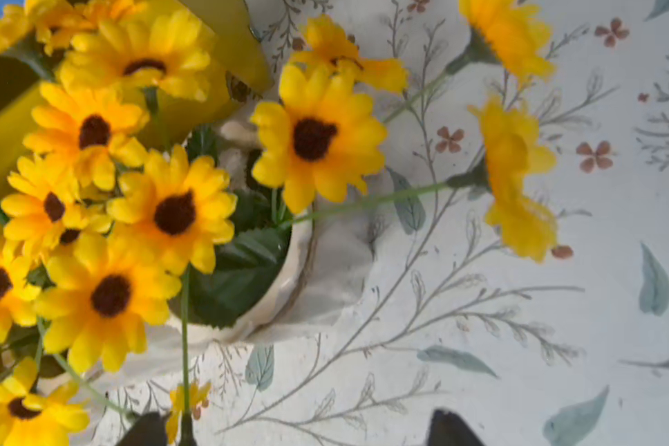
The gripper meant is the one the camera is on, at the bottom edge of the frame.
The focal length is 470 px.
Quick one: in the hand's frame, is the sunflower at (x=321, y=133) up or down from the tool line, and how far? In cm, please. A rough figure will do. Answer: You'd move 4 cm up.
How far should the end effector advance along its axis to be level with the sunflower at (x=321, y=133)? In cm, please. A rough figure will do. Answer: 5 cm or so.
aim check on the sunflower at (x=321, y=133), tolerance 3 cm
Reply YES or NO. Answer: NO
